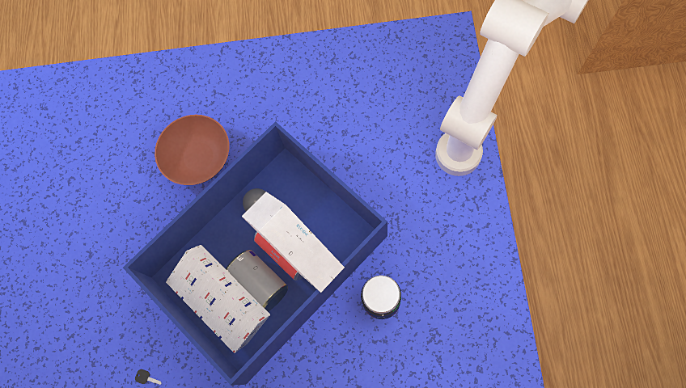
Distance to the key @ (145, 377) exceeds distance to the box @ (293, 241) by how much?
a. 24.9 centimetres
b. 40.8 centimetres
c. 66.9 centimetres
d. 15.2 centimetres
d.
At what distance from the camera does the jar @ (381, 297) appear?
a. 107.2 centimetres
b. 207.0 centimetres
a.
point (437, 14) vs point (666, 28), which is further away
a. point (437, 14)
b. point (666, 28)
a.
